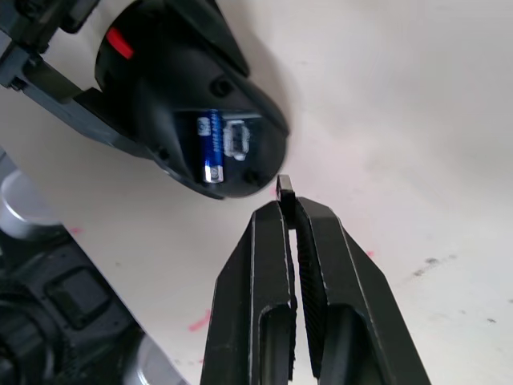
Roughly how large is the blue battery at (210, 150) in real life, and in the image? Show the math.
Actual span ~ 3.4 cm
Endpoints: (209, 110), (212, 183)
Span in the image = sqrt((212 - 209)**2 + (183 - 110)**2) = 73 px
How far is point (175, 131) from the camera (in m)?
0.14
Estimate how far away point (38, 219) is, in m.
0.34
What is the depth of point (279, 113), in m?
0.15
